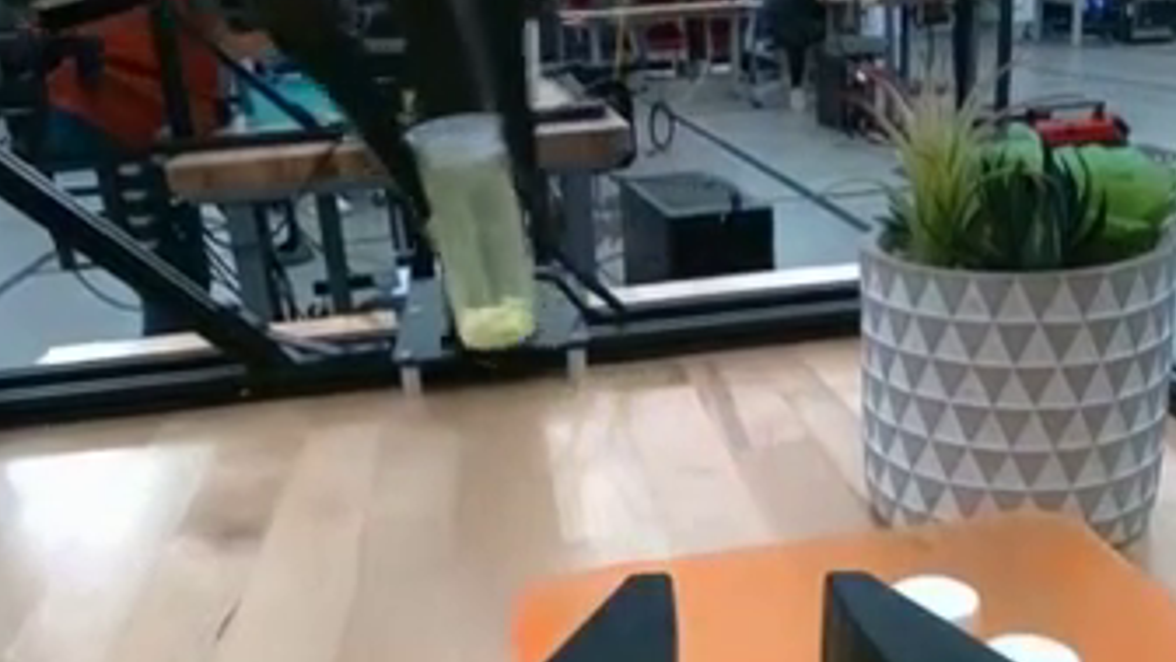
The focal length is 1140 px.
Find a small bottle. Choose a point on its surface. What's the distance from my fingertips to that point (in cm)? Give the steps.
Where the fingertips would meet: pixel (775, 628), depth ≈ 10.9 cm
Small bottle: pixel (474, 225), depth ≈ 31.1 cm
Forward = object depth - fingertip depth = 31.1 - 10.9 = 20.2 cm
Right of the fingertips ≈ -6.2 cm
Down from the fingertips ≈ -7.5 cm
Distance = √(forward² + right² + down²) = √(20.2² + (-6.2)² + (-7.5)²) = 22.4 cm
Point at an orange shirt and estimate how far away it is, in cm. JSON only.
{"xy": [117, 99], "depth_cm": 197.8}
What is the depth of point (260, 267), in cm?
207.5
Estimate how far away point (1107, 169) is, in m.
0.459
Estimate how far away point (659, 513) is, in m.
0.550
